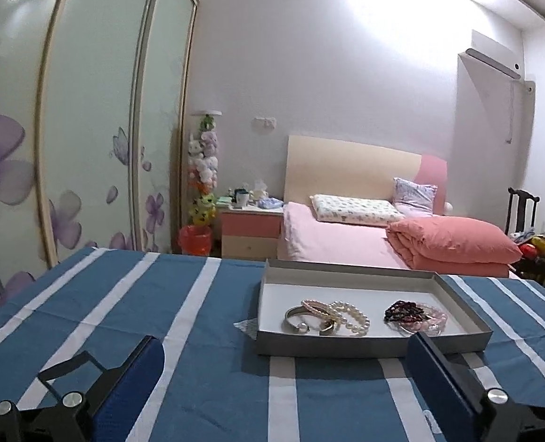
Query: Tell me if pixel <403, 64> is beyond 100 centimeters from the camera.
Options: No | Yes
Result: Yes
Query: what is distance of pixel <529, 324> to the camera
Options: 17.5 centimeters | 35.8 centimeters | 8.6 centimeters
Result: 35.8 centimeters
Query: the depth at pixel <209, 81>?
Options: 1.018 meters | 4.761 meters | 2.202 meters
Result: 2.202 meters
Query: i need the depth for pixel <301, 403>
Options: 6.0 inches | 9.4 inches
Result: 9.4 inches
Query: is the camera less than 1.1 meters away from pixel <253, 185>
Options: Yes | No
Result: No
